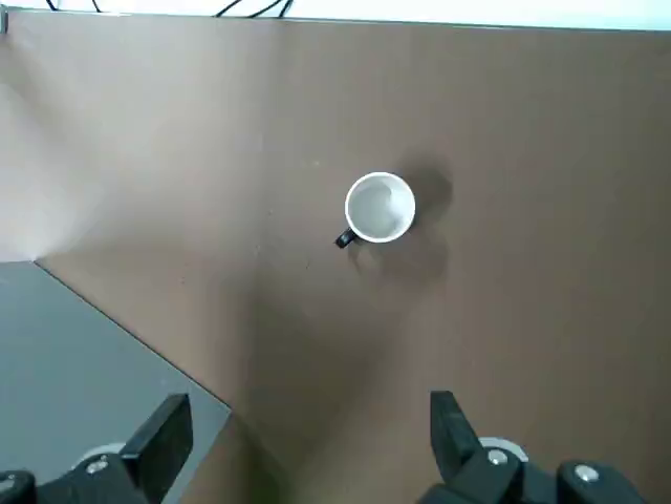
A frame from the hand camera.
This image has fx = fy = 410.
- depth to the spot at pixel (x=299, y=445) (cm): 64.2
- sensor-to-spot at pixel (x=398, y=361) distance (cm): 63.8
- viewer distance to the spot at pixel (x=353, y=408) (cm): 64.0
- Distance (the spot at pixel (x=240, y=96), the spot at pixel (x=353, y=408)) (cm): 52.1
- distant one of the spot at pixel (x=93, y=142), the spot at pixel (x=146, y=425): spot at pixel (x=93, y=142)
